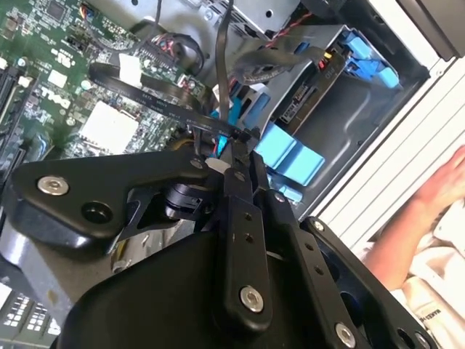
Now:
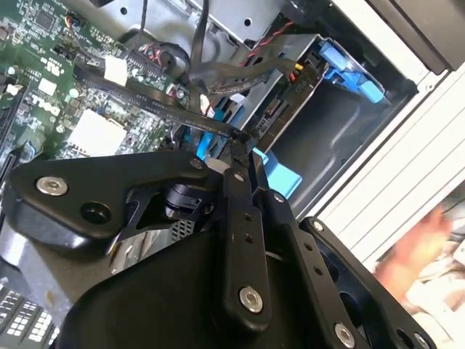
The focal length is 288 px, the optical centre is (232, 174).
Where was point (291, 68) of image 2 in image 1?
[321, 57]
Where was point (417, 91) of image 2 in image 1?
[429, 77]
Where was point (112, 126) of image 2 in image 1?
[123, 118]
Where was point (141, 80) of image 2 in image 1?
[153, 71]
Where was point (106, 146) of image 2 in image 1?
[117, 137]
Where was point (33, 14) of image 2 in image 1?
[44, 4]
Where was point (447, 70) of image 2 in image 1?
[454, 57]
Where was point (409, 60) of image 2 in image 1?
[424, 48]
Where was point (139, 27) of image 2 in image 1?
[151, 19]
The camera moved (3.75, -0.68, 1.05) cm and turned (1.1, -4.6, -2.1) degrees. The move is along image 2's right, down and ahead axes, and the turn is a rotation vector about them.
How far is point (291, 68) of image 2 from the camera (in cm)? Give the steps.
In image 1: (321, 57)
Lens distortion: small
With the camera's turn undone = (321, 57) rotated by (-1.1, 4.6, 2.1) degrees = (351, 64)
Shift in x = 351 - 291 = 60 px
Pixels from centre = 351 - 232 = 119 px
Depth = (focal length · move right - pixels from centre · move ahead) / shift = (288 · 3.75 - 119 · 1.05) / 60 = (1080 - 124.95) / 60 = 955.05 / 60 = 15.9 cm
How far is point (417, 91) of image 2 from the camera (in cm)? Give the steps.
In image 1: (429, 77)
Lens distortion: small
With the camera's turn undone = (429, 77) rotated by (-1.1, 4.6, 2.1) degrees = (467, 85)
Shift in x = 467 - 417 = 50 px
Pixels from centre = 467 - 232 = 235 px
Depth = (focal length · move right - pixels from centre · move ahead) / shift = (288 · 3.75 - 235 · 1.05) / 50 = (1080 - 246.75) / 50 = 833.25 / 50 = 16.7 cm
